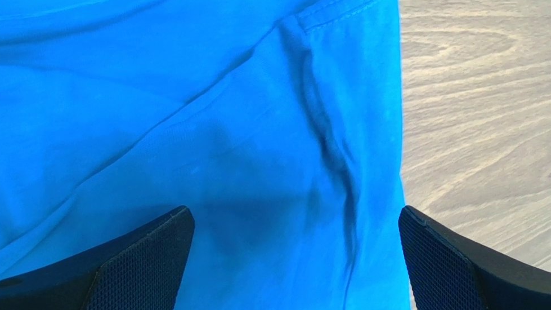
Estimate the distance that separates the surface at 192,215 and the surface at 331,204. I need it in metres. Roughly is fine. 0.07 m.
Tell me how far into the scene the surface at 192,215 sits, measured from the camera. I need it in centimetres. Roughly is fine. 16 cm.
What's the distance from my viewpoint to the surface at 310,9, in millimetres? 165 mm.
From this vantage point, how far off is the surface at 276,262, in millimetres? 177 mm.
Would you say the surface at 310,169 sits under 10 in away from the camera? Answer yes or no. Yes.
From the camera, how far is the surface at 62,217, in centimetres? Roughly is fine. 14 cm.
